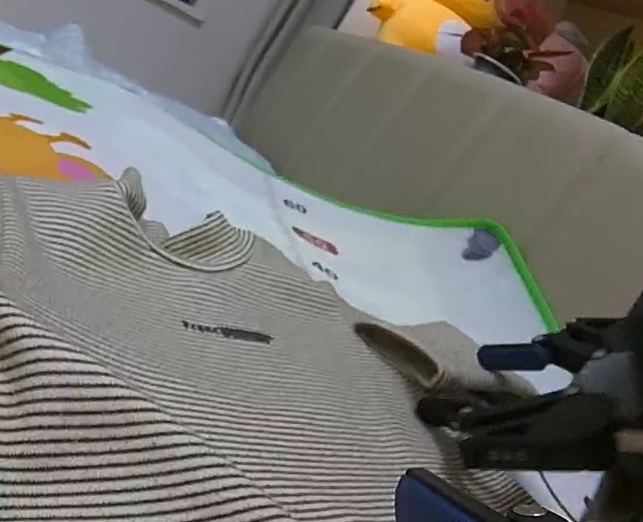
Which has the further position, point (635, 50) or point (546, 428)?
point (635, 50)

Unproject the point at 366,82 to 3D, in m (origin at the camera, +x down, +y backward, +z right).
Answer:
(-0.323, -1.111, 0.090)

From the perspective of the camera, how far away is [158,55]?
2.091m

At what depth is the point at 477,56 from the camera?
1.130m

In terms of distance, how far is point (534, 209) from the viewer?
711mm

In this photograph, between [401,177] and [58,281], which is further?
[401,177]

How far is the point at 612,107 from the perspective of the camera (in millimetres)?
1054

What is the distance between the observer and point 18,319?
168mm

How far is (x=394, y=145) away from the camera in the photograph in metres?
0.965

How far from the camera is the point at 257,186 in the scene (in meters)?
0.764

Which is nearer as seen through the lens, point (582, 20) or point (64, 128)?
point (64, 128)

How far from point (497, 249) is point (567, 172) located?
4.99 inches

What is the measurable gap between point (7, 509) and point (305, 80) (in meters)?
1.247

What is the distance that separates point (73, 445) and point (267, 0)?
2.223 metres

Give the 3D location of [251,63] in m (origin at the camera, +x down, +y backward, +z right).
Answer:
(-0.698, -2.126, -0.224)

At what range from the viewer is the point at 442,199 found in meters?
0.837

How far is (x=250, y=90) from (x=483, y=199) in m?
1.517

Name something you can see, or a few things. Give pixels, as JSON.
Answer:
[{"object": "beige striped knit sweater", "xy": [108, 371]}]
